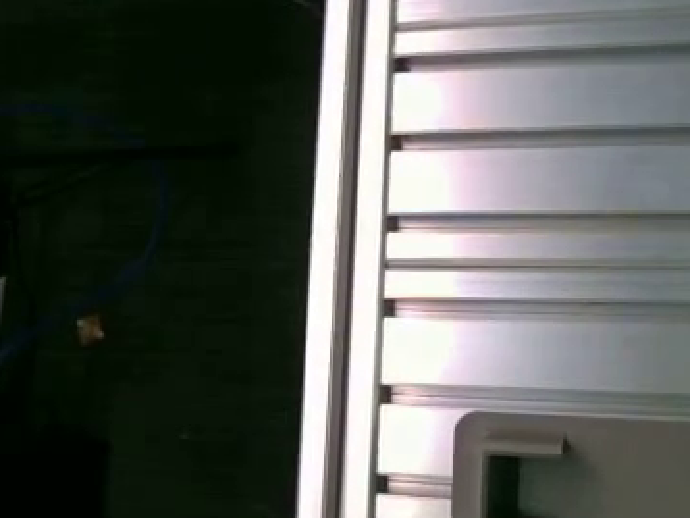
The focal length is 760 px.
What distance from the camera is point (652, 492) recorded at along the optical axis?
30.8 cm

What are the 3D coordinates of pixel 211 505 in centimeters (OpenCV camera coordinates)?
(-19.4, 36.2, 114.8)

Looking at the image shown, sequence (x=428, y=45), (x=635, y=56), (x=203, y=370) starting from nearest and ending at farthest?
1. (x=635, y=56)
2. (x=428, y=45)
3. (x=203, y=370)

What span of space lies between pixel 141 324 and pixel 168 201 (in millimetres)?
193

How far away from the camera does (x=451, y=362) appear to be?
33.7 centimetres

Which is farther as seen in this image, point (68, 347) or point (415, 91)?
point (68, 347)

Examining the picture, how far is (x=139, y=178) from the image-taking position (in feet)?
4.025

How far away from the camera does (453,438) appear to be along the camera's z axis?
1.089ft

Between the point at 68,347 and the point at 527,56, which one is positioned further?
the point at 68,347

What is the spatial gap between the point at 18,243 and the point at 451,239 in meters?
1.078

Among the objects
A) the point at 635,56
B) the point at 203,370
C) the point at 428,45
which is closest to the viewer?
the point at 635,56

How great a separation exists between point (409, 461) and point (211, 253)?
34.83 inches

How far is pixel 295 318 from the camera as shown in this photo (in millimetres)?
1139

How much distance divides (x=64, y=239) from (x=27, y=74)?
291 mm

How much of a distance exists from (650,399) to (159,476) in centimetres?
98.5

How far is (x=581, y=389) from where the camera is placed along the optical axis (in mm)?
321

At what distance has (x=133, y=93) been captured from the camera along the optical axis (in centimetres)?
125.0

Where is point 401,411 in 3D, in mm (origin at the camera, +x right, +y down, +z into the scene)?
(26, 68, 339)

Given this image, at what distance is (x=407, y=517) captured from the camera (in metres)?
0.333

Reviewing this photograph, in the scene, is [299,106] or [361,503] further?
[299,106]

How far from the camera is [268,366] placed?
3.749 ft

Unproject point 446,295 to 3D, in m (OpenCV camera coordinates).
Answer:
(0.046, 0.016, 0.340)

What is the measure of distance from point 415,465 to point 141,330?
3.047 ft
